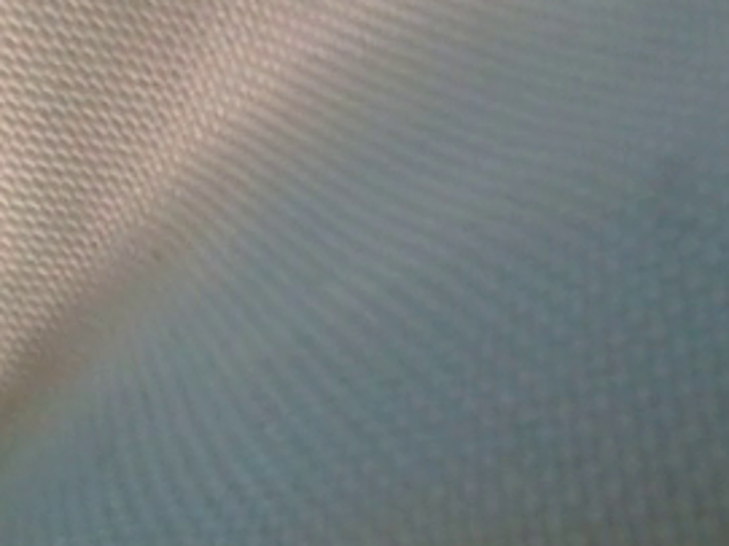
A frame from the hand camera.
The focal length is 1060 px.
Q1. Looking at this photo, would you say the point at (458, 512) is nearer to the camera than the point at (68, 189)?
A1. Yes.

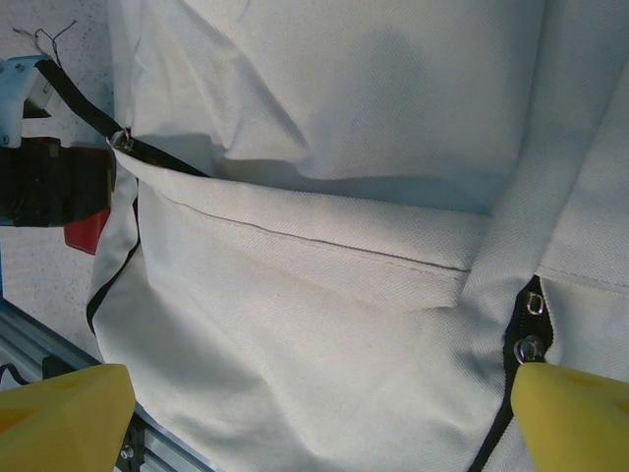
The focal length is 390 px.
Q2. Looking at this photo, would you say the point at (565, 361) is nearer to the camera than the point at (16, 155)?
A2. Yes.

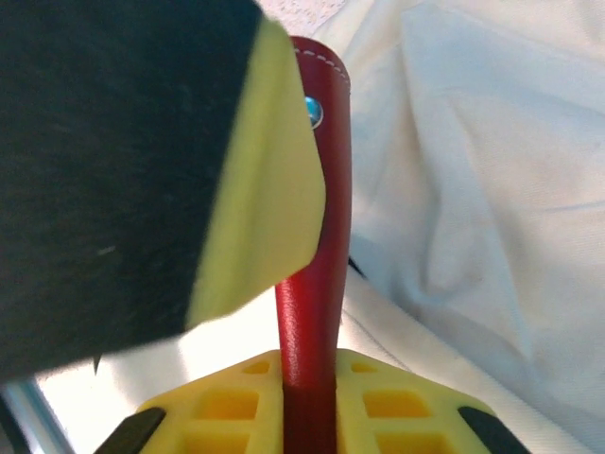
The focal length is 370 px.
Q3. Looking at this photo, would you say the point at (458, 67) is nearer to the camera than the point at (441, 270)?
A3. No.

